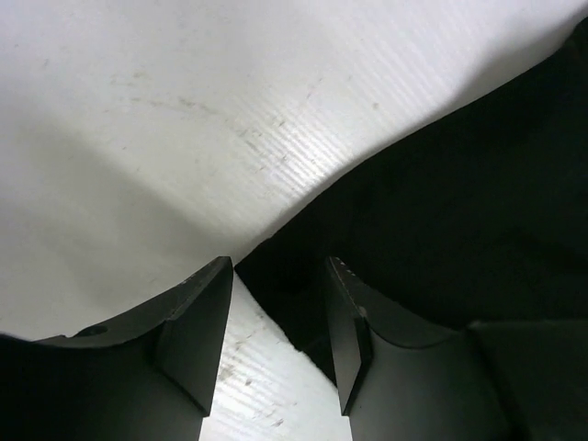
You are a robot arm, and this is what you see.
- Which object has the greater depth, point column 385, row 197 or point column 522, row 302?
- The farther one is point column 522, row 302.
- Which object has the greater depth, point column 439, row 312 or point column 202, row 244?
- The farther one is point column 439, row 312.
- Which object has the greater depth, point column 198, row 200 or point column 310, row 410?
- The farther one is point column 310, row 410.
- How much distance lies between point column 202, row 244 and point column 522, row 302, point to point? Measure in millimetres.
- They're about 194 mm apart.
- camera to point column 70, row 135 distance pls
Measure in millimetres.
- Approximately 128 mm.
- How much is the distance from point column 198, row 200 to point column 385, row 197? Measure in millimetres.
- They're about 90 mm apart.
